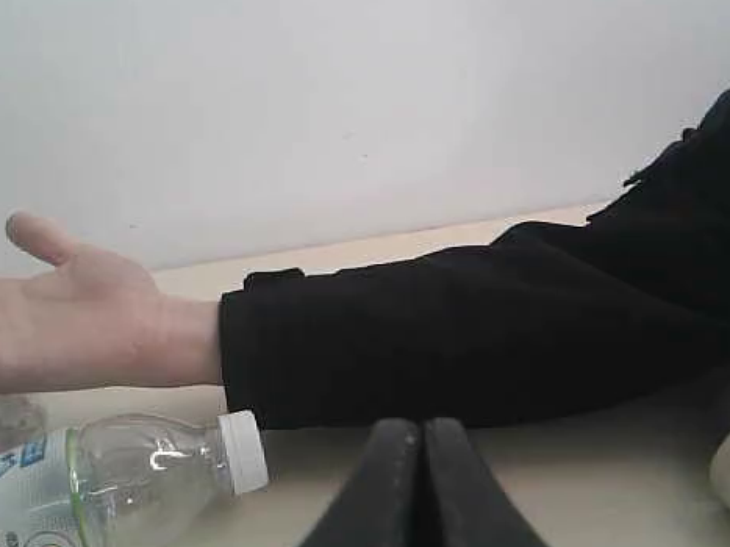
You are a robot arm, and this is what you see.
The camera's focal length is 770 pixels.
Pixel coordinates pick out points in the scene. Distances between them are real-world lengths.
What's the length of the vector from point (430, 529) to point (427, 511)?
3 millimetres

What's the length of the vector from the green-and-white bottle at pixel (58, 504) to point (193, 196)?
365 millimetres

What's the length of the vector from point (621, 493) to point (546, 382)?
75 millimetres

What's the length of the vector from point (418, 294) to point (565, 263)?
78 millimetres

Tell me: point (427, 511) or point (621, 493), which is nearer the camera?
point (427, 511)

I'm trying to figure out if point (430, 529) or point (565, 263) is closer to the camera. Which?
point (430, 529)

